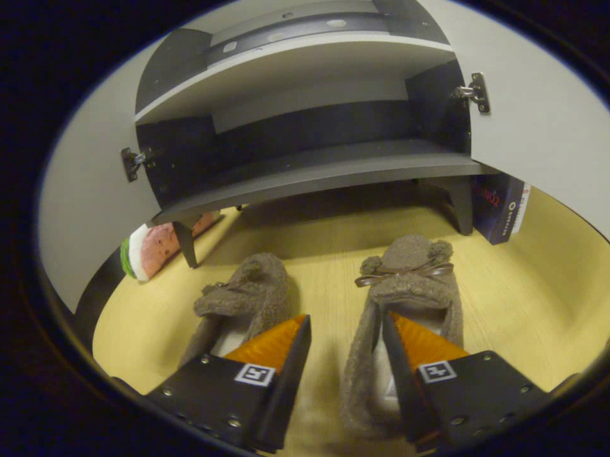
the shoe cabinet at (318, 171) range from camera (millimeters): 229
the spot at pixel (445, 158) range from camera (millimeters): 191
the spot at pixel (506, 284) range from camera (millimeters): 138
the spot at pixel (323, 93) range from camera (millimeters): 345
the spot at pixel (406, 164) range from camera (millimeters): 197
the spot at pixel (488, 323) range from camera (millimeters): 115
